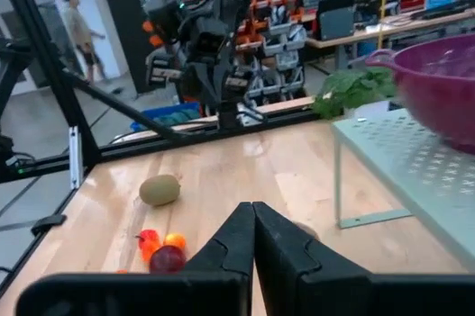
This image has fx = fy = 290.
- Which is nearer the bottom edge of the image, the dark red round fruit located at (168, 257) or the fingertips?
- The dark red round fruit located at (168, 257).
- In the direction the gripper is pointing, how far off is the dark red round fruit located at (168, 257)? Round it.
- 19cm.
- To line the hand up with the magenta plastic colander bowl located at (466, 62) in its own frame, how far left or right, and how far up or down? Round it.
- Right 20cm, then up 5cm.
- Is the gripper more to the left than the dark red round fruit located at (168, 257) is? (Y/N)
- N.
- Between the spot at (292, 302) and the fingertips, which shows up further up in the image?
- The fingertips.
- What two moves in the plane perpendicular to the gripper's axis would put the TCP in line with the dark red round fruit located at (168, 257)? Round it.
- Left 7cm, then down 17cm.
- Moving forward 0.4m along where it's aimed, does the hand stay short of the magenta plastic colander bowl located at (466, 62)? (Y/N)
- N.
